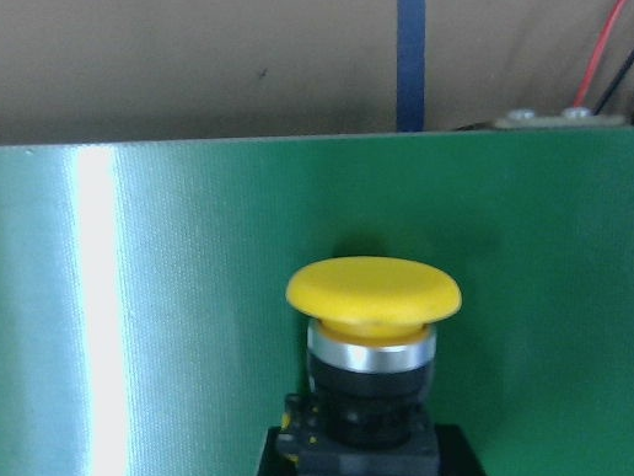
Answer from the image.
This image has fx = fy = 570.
- Please determine whether point (68, 25) is closer to the camera than point (248, 313).
- No
- Given 30 cm, is point (632, 176) nearer the camera than that?
- Yes
- Quick one: depth of point (447, 140)? No need to be exact.
- Point (447, 140) sits about 15 cm away.
- How far is point (312, 351) away from point (68, 25)? No need to be exact.
- Just about 16 cm.
- From point (248, 313), how far is point (243, 193)? No need to be exact.
- Around 3 cm.
- what is distance between point (482, 314) and point (632, 176)
No need to be exact.
- About 5 cm apart.
- Range to point (243, 193)? No need to be exact.
- It's 15 cm away.
